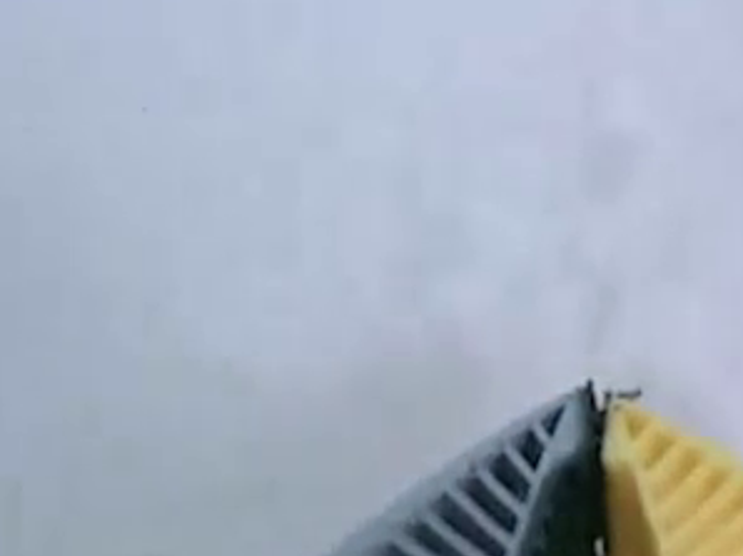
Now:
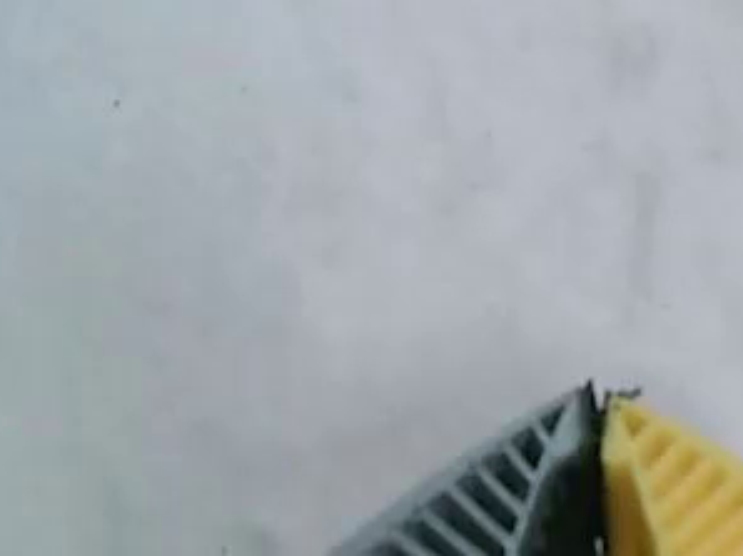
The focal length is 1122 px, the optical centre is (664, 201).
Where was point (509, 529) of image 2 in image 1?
on the gripper
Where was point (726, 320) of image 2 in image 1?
hidden
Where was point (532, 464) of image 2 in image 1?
on the gripper
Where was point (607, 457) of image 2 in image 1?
on the gripper
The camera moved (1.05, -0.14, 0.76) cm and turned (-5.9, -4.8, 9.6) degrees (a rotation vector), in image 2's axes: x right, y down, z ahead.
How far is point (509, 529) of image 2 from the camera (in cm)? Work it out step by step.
Match in image 1: it moves with the camera, so can't triangulate
Depth: about 10.4 cm
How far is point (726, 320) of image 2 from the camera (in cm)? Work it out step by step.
Match in image 1: hidden, so can't triangulate
Depth: about 17.2 cm
